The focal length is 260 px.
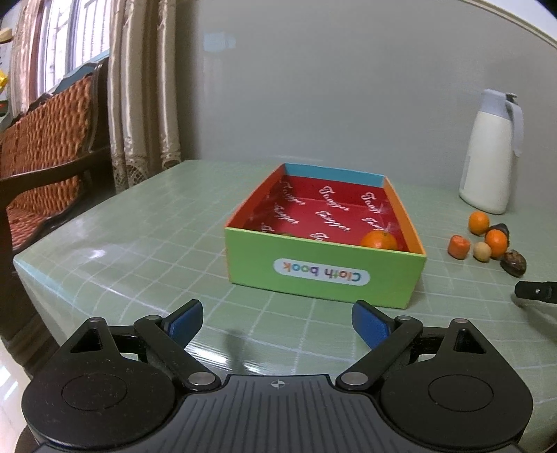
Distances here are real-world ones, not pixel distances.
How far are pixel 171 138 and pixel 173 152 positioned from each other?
42 millimetres

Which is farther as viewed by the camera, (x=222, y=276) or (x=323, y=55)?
(x=323, y=55)

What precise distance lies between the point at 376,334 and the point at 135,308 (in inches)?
7.43

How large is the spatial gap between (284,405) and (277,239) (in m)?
0.15

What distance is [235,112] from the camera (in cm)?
63.6

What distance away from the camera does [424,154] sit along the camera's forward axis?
53.5cm

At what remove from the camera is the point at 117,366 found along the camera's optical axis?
5.7cm

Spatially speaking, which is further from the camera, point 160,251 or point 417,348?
point 160,251

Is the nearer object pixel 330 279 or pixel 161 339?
pixel 161 339

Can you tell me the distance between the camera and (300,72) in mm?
539

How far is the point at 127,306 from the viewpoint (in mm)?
194

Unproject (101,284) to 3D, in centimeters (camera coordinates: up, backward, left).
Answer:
(-4.4, -21.5, 17.9)

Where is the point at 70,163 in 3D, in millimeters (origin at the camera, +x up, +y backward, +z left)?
(212, -516, 568)

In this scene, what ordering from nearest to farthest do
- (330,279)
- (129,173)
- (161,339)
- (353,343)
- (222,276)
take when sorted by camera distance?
(161,339) → (353,343) → (330,279) → (222,276) → (129,173)

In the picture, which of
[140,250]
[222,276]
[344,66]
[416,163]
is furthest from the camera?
[416,163]

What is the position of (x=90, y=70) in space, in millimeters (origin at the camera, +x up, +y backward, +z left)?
(598, -579, 660)

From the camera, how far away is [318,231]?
326 millimetres

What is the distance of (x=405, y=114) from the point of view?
508 mm

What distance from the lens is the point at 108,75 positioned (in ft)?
1.62

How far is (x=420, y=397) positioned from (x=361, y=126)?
0.62 m

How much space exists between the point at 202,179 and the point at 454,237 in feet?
1.53

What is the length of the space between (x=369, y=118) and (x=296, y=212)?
35.6 centimetres

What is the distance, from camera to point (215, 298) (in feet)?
0.70
